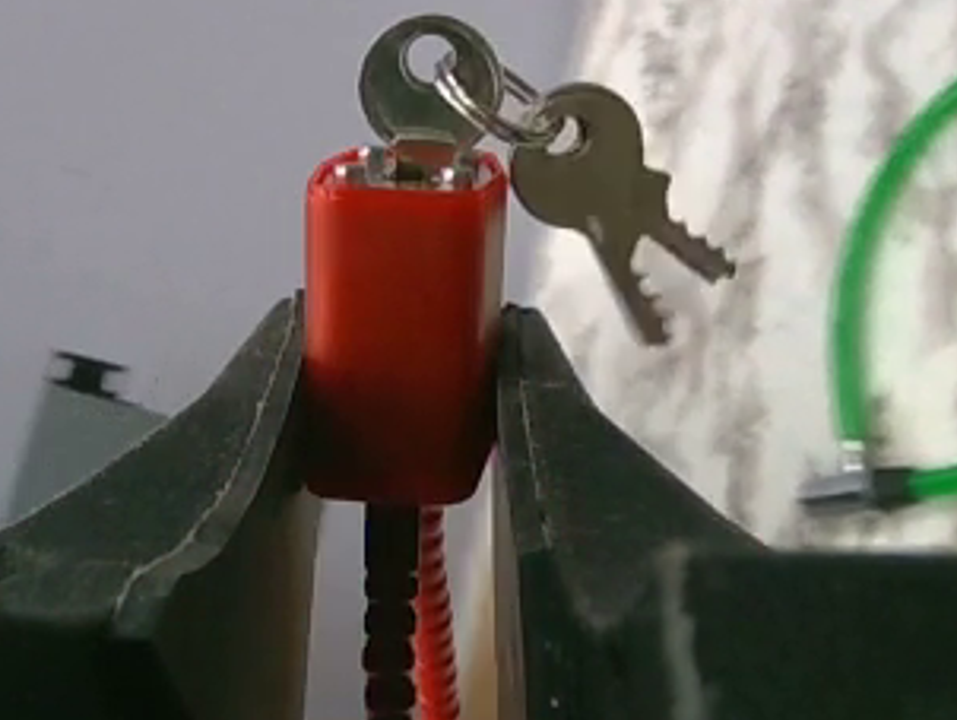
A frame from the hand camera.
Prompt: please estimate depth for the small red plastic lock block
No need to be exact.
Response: roughly 4 in

